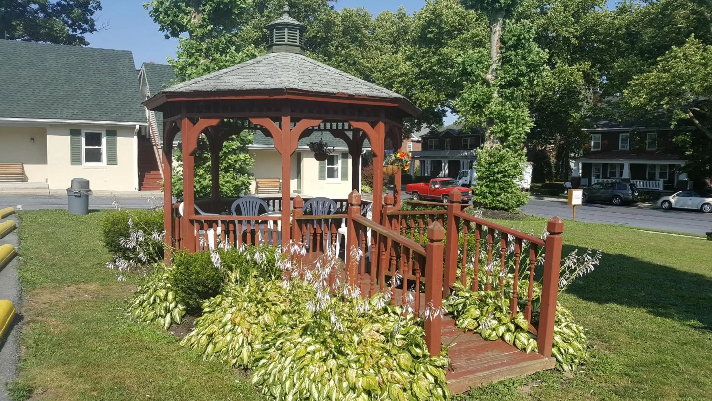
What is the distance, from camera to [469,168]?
167ft

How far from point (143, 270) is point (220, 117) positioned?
3.19 m

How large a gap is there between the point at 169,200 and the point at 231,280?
270 cm

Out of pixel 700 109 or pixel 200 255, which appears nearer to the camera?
pixel 200 255

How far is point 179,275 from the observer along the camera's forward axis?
18.6 ft

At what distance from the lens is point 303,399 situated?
404cm

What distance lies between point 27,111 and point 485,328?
23494 mm

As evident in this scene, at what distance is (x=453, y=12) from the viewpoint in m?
34.0

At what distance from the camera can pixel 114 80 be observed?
25407mm

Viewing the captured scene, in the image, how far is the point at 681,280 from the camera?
8.80 metres

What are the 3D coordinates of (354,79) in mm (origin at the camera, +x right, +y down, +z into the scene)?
(-25, -1926, 8007)

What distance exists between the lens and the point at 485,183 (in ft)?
67.2

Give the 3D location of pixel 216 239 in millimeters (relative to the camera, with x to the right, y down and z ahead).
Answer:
(-1823, 515, 6584)

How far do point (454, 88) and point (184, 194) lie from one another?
2943 cm

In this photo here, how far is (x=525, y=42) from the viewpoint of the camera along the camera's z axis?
21458 millimetres

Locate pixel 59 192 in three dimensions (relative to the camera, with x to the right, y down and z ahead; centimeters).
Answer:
(-1254, -32, 2124)

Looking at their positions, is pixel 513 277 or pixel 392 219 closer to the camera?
pixel 513 277

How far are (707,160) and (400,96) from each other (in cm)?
3035

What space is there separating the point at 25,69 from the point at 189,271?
2428 cm

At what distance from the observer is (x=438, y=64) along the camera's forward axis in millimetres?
34252

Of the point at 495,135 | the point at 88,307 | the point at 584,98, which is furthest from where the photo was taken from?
the point at 584,98

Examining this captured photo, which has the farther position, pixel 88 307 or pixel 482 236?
pixel 482 236

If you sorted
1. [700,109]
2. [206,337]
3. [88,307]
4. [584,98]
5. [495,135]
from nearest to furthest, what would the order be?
[206,337]
[88,307]
[495,135]
[700,109]
[584,98]
